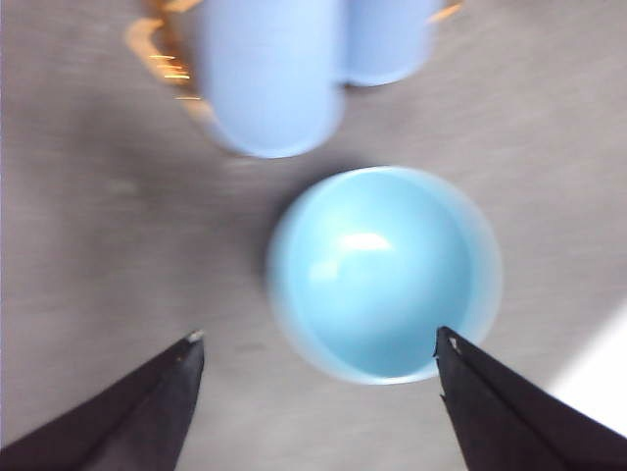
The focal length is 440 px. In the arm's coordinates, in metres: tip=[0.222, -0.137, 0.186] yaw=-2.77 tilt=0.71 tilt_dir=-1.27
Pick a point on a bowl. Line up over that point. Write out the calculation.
Bowl: at (384, 257)
Where the gripper would land: (306, 374)
Offset right in the image ~ 0.052 m
Offset up in the image ~ 0.076 m
Image right, in the arm's axes = (cos(yaw), sin(yaw)) = (cos(-2.77), sin(-2.77)) = (-0.932, -0.363)
Image up, in the arm's axes = (-sin(yaw), cos(yaw)) = (0.363, -0.932)
Move = offset right * image right + offset up * image up = 0.052 * (-0.932, -0.363) + 0.076 * (0.363, -0.932) = (-0.021, -0.090) m
Goal = tip + move = (0.222, -0.137) + (-0.021, -0.090) = (0.201, -0.227) m
Length of the move = sqrt((-0.021)**2 + (-0.090)**2) = 0.092 m
Lined up to begin with (within 0.02 m)? 0.092 >= 0.02, so no
